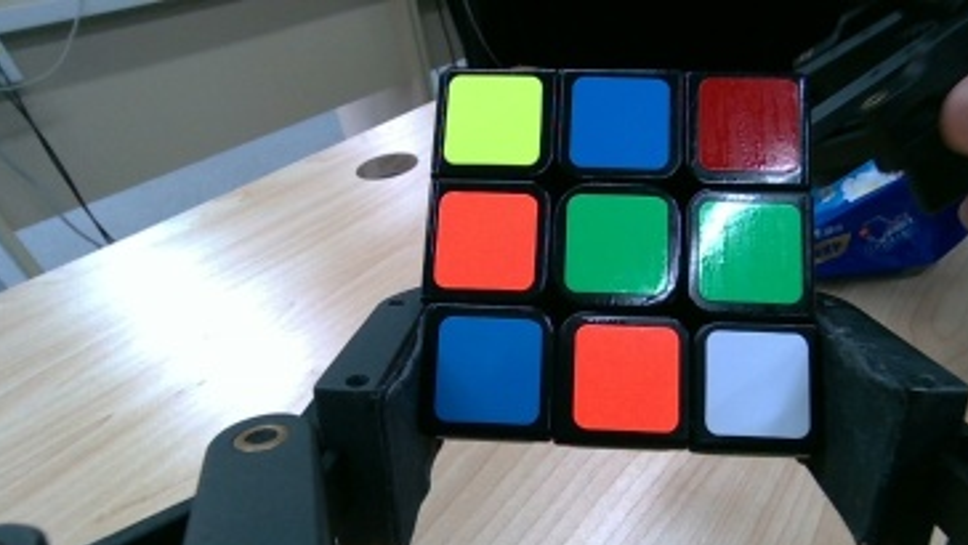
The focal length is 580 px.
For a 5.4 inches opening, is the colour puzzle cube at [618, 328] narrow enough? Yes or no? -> Yes.
